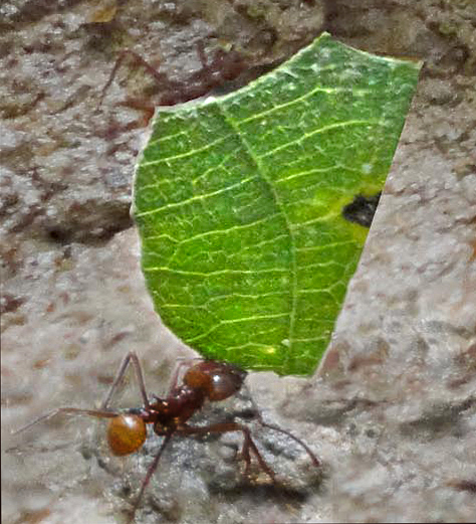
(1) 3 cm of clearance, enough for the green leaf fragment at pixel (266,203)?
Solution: yes
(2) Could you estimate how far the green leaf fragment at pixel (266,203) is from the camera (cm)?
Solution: Approximately 9.8 cm.
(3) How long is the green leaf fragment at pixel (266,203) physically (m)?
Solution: About 0.020 m, I think.
